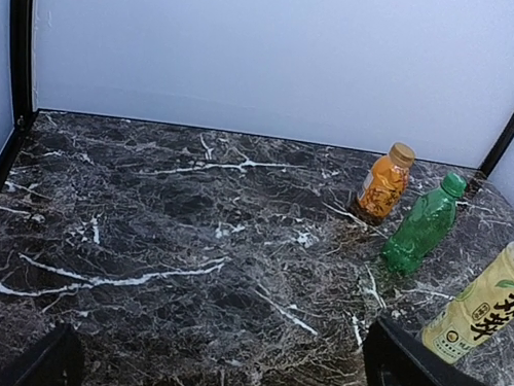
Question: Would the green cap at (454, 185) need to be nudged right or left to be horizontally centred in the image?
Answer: left

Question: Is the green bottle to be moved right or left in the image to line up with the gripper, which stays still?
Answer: left

